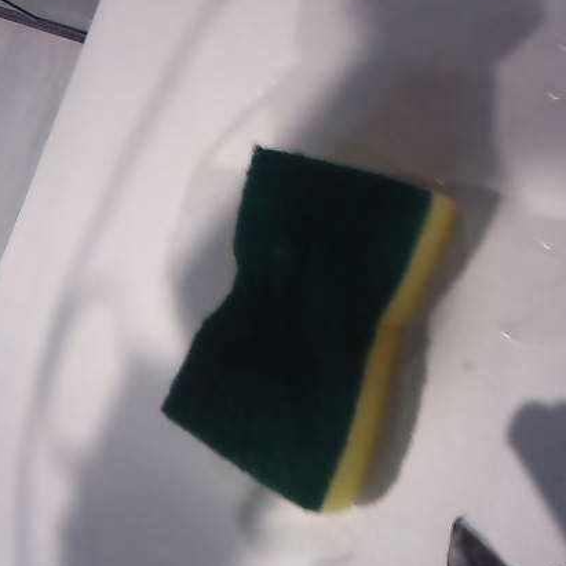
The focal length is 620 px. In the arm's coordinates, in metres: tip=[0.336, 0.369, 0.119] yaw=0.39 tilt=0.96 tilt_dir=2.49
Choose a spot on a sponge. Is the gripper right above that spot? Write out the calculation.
Sponge: at (307, 322)
Where the gripper would land: (464, 489)
Offset right in the picture ~ -0.040 m
Offset up in the picture ~ 0.050 m
Picture right, in the arm's axes = (cos(yaw), sin(yaw)) = (cos(0.39), sin(0.39)) = (0.925, 0.380)
Picture up, in the arm's axes = (-sin(yaw), cos(yaw)) = (-0.380, 0.925)
Move = offset right * picture right + offset up * picture up = -0.040 * (0.925, 0.380) + 0.050 * (-0.380, 0.925) = (-0.056, 0.031) m
Goal = tip + move = (0.336, 0.369) + (-0.056, 0.031) = (0.280, 0.400) m
Distance to move = sqrt((-0.056)**2 + 0.031**2) = 0.064 m
Lined up (within 0.02 m)? 0.064 >= 0.02, so no
